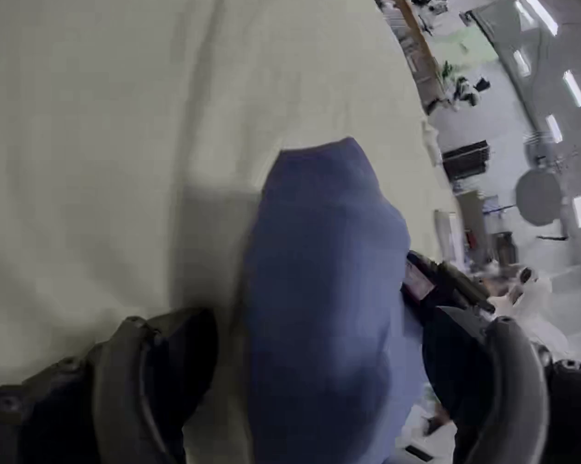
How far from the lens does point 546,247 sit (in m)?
3.41

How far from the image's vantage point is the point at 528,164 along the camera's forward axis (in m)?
4.03

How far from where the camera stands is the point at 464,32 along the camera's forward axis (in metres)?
3.44

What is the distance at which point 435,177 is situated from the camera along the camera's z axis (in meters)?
0.67

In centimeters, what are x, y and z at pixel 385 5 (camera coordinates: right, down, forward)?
(143.3, -351.7, 284.6)

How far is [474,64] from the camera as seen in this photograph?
3341mm

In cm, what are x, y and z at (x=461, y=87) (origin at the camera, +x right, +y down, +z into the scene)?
(262.2, -215.7, 300.6)

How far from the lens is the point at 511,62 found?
410.6 cm

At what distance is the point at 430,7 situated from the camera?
2666 millimetres

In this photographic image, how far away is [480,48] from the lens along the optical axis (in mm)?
3255

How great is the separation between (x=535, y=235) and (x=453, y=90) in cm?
324.8

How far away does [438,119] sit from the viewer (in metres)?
4.09

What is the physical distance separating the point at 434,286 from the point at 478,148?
5739 mm

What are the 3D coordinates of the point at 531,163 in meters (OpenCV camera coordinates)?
(5.307, -1.293, 4.001)
